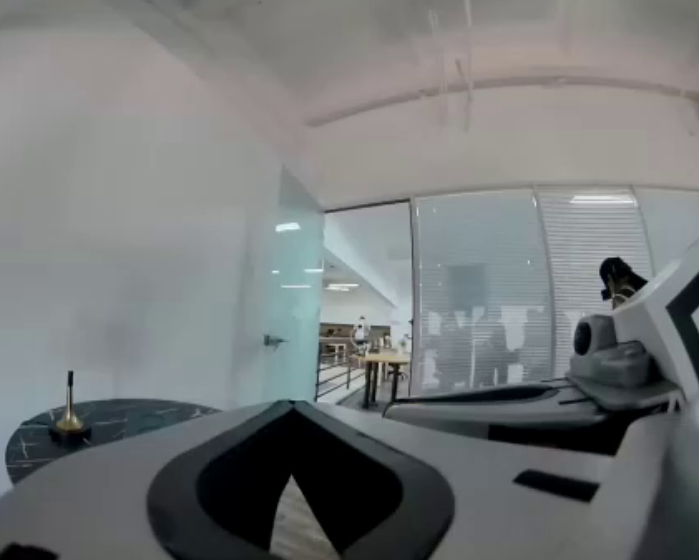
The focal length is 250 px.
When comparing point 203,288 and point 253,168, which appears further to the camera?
point 253,168

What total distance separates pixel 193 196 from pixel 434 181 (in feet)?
6.733

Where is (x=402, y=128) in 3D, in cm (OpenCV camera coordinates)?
(61.3, -157.1, 245.8)

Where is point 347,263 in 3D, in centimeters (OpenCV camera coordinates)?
(-1.7, -20.2, 308.6)

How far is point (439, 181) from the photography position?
2276mm

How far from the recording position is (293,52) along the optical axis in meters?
1.849

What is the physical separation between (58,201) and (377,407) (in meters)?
3.764

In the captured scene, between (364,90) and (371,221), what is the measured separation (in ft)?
4.624

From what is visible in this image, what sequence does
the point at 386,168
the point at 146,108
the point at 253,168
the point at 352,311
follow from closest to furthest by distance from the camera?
the point at 146,108, the point at 253,168, the point at 386,168, the point at 352,311

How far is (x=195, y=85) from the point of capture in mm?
1072

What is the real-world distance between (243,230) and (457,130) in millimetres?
2272

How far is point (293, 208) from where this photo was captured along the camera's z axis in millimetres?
2025

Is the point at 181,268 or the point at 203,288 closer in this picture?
the point at 181,268

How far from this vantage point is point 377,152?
248.7 cm

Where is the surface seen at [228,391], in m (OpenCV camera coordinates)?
(-0.700, 0.681, 1.303)

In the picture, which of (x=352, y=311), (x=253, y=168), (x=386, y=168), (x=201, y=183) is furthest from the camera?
(x=352, y=311)

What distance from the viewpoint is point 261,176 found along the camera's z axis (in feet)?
5.459

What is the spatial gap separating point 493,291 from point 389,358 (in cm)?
162.1

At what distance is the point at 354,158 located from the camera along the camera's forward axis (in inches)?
100.17

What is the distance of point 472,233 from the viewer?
7.064 feet

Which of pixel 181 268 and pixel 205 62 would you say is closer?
pixel 181 268

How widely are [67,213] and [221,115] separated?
114.3cm

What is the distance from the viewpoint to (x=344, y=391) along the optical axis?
371.0 centimetres
